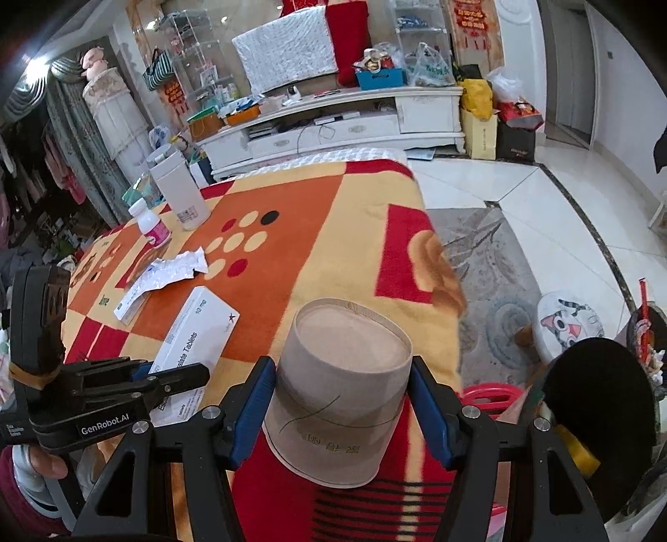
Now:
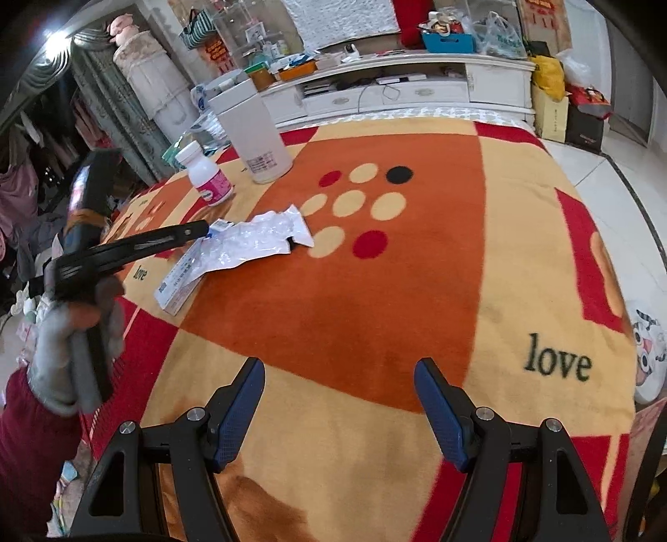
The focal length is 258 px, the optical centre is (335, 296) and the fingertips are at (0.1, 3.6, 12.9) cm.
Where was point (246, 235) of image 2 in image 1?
[168, 268]
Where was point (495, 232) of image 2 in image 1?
[319, 247]
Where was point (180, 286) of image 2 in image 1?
[130, 304]
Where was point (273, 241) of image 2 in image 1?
[184, 271]
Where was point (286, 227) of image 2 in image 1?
[193, 261]
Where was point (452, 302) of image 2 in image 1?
[274, 297]
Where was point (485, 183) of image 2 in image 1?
[328, 213]
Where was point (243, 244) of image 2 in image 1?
[166, 274]
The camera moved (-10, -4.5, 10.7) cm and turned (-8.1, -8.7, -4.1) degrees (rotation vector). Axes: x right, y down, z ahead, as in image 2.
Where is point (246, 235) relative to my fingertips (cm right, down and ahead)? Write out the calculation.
Same point in image 1: (168, 268)
Lens distortion: too large to triangulate
Estimated depth ≈ 22.3 cm
Right of the camera ≈ -8.3 cm
Down from the camera ≈ -5.6 cm
From the fingertips = (right, down, depth) - fingertips = (-8.3, -5.6, 22.3) - (0.1, 3.6, 12.9) = (-8.4, -9.2, 9.4) cm
Between the fingers? no
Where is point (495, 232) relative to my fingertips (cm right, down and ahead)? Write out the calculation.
Same point in image 1: (319, 247)
Lens distortion: too large to triangulate
Estimated depth ≈ 17.6 cm
Right of the camera ≈ 13.0 cm
Down from the camera ≈ -5.2 cm
From the fingertips = (right, down, depth) - fingertips = (13.0, -5.2, 17.6) - (0.1, 3.6, 12.9) = (12.9, -8.8, 4.7) cm
Between the fingers? no
